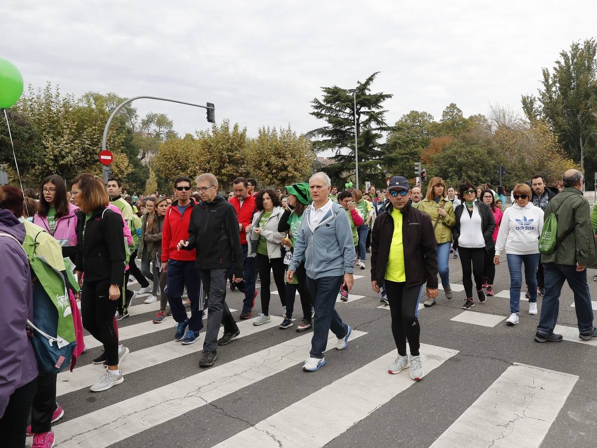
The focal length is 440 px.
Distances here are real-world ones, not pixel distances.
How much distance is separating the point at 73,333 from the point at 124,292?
2.06 meters

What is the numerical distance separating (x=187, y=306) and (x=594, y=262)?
19.6ft

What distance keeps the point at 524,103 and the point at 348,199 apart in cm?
6061

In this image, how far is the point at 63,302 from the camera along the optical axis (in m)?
2.57

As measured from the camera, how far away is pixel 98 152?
22520 millimetres

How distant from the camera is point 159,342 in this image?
5662mm

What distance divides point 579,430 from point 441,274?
4.12 meters

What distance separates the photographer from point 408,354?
16.0 feet

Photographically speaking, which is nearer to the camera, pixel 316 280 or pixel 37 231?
pixel 37 231

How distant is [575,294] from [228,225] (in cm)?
405

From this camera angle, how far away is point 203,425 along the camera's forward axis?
11.4ft

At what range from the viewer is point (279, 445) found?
124 inches

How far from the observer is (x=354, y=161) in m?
42.6

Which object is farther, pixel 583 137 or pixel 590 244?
pixel 583 137

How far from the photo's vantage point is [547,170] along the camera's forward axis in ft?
128

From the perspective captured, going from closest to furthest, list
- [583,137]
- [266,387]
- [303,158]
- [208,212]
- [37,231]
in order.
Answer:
[37,231] < [266,387] < [208,212] < [303,158] < [583,137]

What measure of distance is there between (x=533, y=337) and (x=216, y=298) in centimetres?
384

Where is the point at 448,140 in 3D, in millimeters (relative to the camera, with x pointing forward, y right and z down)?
(55285, 18836, -10488)

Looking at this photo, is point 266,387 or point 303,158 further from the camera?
point 303,158

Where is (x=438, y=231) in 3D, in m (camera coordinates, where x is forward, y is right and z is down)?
(7.24, 2.29, 0.13)

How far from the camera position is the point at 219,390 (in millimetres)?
4133

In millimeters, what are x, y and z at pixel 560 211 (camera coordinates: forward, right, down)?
(5038, 3002, -140)

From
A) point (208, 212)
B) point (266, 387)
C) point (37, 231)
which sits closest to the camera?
point (37, 231)
